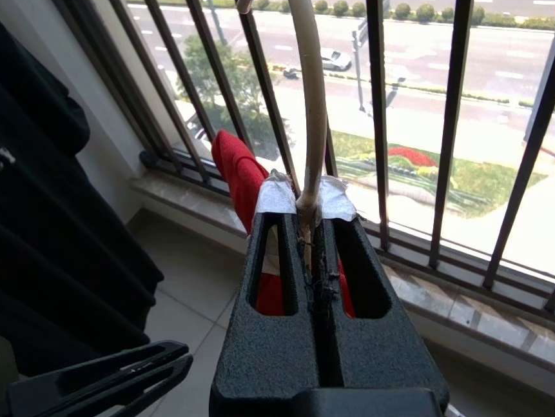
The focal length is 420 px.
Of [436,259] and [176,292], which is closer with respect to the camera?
[436,259]

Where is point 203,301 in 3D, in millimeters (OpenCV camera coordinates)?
(-273, 344, 1546)

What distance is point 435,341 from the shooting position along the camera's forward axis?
3.698 feet

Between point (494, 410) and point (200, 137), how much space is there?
45.71 inches

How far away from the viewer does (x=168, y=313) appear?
156.2cm

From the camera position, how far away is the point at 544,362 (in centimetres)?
90.4

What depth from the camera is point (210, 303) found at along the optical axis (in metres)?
1.535

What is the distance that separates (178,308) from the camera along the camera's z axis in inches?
61.48

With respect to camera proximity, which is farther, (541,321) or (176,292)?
(176,292)

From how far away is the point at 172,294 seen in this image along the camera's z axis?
1.607 m

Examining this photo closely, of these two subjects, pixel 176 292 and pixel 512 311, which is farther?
pixel 176 292

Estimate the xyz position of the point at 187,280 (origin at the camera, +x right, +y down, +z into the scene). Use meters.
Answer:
(-0.348, 0.279, 1.620)

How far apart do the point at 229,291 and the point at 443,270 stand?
781mm

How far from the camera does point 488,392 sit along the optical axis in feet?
3.712

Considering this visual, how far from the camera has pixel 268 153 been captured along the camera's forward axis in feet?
4.022

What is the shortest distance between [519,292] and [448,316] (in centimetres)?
16.3

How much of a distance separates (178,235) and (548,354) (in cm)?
133.0
